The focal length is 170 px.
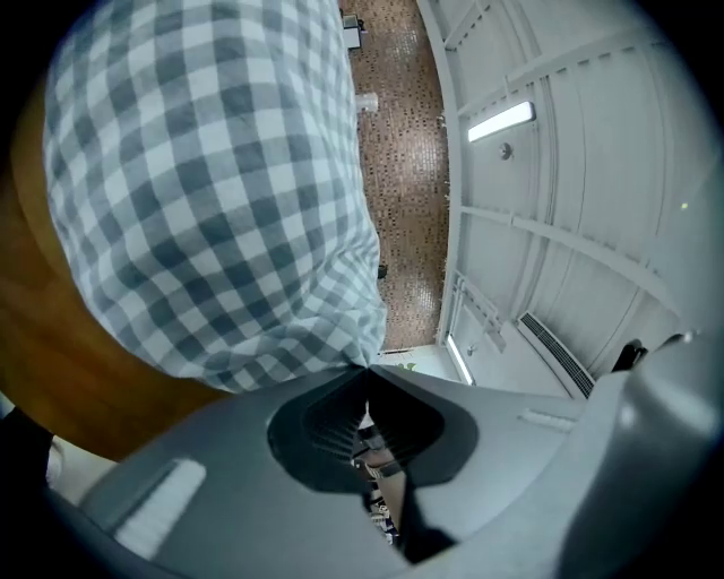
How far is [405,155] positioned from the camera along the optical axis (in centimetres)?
233.5

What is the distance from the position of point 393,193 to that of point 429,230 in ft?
3.128

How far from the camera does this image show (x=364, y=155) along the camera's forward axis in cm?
231.7

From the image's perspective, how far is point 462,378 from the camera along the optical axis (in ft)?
11.853

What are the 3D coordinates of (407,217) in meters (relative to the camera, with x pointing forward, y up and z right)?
(2.886, 1.165, 0.779)

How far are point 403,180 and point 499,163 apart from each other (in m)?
1.470

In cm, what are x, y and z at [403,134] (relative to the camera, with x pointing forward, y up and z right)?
(214.9, 233.7, 61.7)

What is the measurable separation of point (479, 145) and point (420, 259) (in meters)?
2.221

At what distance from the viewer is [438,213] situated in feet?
9.349

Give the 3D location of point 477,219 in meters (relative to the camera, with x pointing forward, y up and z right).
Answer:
(2.499, 1.073, 1.927)

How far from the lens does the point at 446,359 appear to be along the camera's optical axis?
408.2 cm

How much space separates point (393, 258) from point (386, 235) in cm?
47.6

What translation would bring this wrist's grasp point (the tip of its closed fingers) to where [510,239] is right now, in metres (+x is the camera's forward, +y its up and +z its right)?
(1.849, 0.680, 2.072)

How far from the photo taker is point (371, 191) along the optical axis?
2.629 metres

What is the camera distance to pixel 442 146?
223.7cm

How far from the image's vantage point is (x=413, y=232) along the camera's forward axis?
9.940 feet

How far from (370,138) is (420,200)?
4.282 ft

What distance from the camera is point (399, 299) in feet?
12.424

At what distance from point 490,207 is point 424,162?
1269 millimetres

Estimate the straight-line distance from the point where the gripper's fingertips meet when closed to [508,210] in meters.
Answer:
2.807
